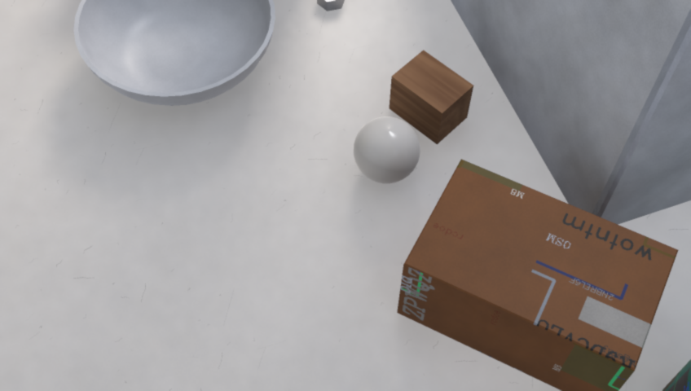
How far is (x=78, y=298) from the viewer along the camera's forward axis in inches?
20.69

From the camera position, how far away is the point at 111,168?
57.5 cm

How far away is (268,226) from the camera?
1.813 ft

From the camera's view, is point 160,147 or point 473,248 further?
point 160,147

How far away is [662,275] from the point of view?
1.523ft

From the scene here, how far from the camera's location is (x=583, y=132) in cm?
51.5

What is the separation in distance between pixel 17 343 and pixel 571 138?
13.85 inches

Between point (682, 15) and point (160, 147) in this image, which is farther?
point (160, 147)

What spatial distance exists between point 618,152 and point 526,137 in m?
0.114

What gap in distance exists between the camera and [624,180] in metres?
0.502

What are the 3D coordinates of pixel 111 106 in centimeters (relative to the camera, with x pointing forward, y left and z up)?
(60.2, 16.2, 6.2)

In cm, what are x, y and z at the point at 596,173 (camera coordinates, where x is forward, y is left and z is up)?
(51.4, -14.8, 1.3)

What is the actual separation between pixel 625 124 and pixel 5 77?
1.376 feet

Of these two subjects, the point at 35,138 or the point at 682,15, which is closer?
the point at 682,15

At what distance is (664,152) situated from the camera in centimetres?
49.0

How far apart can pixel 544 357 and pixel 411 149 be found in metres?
0.151

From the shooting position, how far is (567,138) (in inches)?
21.14
